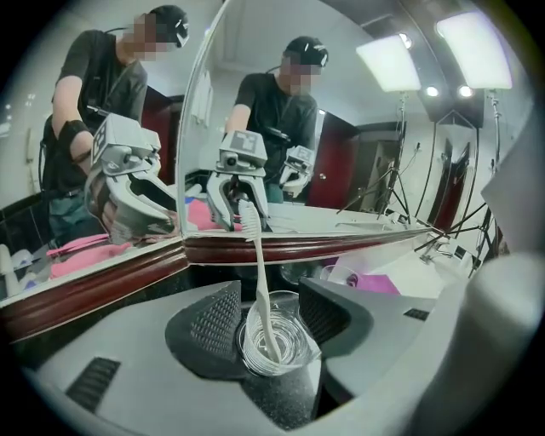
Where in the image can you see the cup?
(294, 348)

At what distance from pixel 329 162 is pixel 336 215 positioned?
1131mm

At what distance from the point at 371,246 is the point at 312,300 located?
255 millimetres

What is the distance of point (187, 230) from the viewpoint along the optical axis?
12.9 cm

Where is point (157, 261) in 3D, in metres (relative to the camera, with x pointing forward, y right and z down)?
(0.101, -0.113, 0.046)

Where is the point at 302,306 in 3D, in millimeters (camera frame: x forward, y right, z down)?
(95, 28, 77)

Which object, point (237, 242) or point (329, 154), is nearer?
point (237, 242)

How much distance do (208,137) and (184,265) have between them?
58.77 inches

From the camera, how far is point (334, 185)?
1.73 meters

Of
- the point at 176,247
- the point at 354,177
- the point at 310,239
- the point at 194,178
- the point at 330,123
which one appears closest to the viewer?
the point at 176,247

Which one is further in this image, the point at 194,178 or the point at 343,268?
the point at 194,178

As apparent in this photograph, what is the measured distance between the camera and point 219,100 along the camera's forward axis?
104.5 cm

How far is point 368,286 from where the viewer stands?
0.787 feet

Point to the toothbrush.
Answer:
(260, 272)

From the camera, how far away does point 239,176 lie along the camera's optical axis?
23.6cm

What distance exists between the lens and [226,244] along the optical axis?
14.2 cm

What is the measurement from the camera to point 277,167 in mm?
757

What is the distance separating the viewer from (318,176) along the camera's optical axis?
163.8 centimetres

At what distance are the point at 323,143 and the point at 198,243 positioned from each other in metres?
1.85
